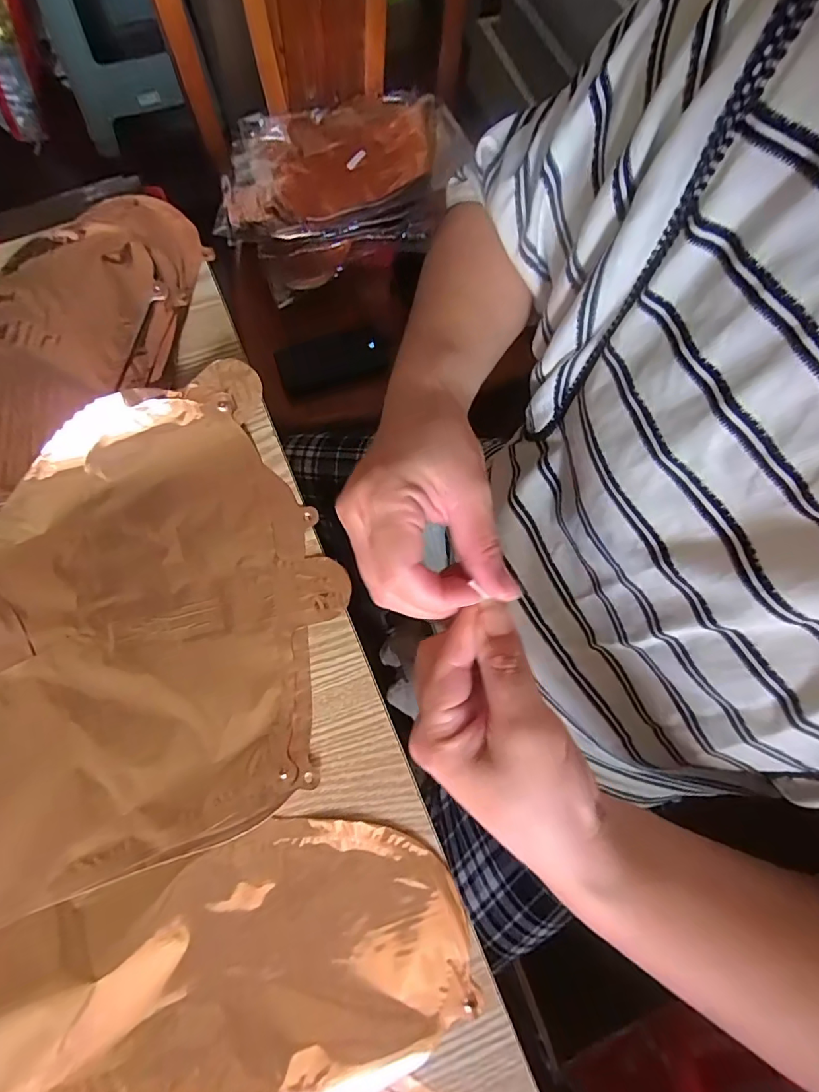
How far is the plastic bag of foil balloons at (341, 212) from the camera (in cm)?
70.3
